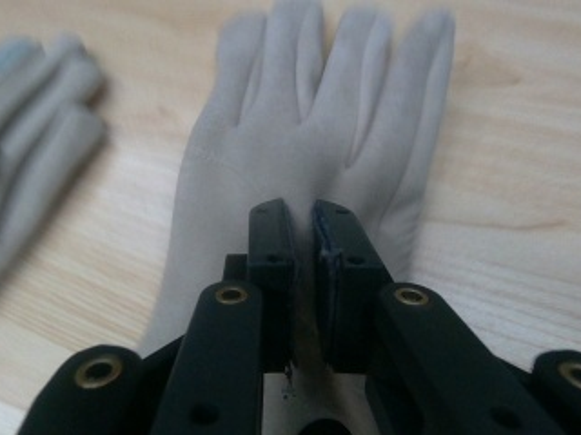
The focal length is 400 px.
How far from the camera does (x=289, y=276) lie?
0.071 metres

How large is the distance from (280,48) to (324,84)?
0.027 meters

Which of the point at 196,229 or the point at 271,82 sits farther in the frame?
the point at 271,82

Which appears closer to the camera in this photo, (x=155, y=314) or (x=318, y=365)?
(x=318, y=365)

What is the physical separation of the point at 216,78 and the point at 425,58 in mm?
78

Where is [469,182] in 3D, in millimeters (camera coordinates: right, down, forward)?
(62, -12, 143)

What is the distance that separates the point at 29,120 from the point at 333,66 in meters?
0.114

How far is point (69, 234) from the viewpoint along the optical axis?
5.26 inches

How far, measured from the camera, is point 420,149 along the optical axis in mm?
114

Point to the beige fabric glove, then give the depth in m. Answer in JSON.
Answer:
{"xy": [311, 136], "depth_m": 0.108}

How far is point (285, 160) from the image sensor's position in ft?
0.342

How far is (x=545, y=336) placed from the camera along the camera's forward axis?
118mm

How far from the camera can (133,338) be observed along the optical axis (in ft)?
0.356

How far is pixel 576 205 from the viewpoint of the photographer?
0.455 ft

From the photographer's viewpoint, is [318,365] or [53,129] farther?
[53,129]

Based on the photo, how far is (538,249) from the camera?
0.131 metres

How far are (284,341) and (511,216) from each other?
10.0 cm

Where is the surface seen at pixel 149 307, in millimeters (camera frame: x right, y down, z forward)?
(-44, 28, 119)
